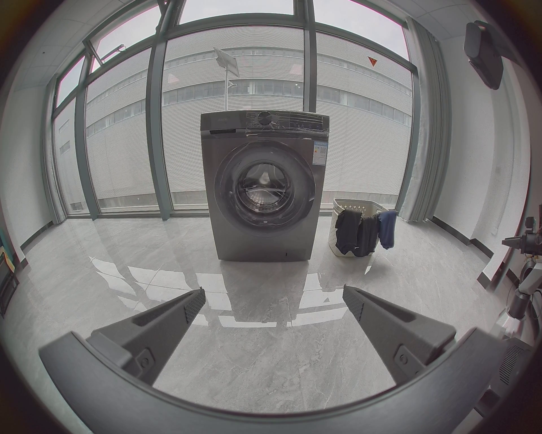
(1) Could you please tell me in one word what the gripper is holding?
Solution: Nothing
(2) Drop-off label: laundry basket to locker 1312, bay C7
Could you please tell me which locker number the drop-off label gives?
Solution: Locker 1312
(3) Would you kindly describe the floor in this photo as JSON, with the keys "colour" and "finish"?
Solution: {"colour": "light grey", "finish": "shiny"}
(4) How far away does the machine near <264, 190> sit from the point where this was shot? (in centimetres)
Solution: 70.4 cm.
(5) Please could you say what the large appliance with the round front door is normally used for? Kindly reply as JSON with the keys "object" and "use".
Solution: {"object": "washing machine", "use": "washing clothes"}
